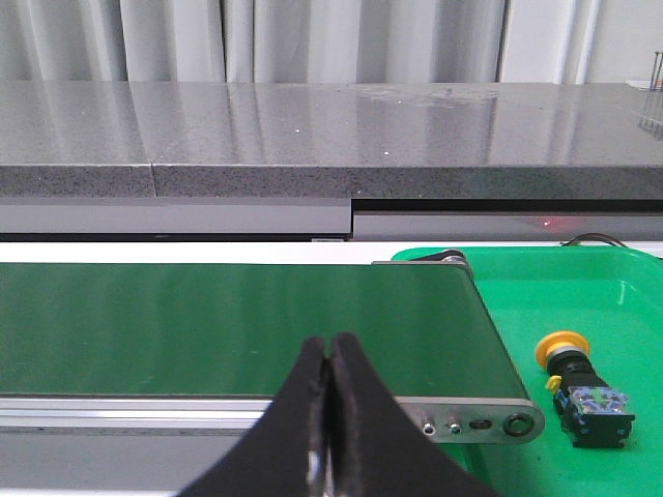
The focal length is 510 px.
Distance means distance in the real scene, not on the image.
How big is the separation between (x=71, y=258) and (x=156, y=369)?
31.1 cm

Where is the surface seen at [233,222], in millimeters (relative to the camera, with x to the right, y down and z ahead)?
(-115, -18, 571)

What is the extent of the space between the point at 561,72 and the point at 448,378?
0.829 metres

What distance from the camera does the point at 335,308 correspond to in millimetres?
343

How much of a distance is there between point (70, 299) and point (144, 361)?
0.317ft

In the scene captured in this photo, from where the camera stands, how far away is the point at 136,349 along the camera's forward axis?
0.304 meters

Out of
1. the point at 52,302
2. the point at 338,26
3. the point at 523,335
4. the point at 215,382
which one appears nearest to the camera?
the point at 215,382

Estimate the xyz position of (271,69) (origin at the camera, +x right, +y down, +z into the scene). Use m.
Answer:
(-0.117, -0.308, 0.934)

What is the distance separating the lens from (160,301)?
34.9 centimetres

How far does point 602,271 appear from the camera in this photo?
484mm

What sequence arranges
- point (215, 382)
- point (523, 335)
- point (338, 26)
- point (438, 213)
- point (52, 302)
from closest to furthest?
point (215, 382)
point (52, 302)
point (523, 335)
point (438, 213)
point (338, 26)

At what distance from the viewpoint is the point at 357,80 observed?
949 mm

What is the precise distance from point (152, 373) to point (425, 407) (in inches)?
5.96

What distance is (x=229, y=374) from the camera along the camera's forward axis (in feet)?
0.937

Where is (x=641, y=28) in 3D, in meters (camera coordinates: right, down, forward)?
(0.543, -0.371, 0.905)

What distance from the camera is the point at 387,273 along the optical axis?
0.382 meters

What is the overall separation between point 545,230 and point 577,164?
0.255ft

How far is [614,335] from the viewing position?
0.428 metres

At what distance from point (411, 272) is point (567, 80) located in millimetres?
737

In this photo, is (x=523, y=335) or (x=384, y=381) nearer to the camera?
(x=384, y=381)

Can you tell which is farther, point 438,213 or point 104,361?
point 438,213

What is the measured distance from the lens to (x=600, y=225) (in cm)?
55.8

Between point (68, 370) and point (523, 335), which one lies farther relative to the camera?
point (523, 335)
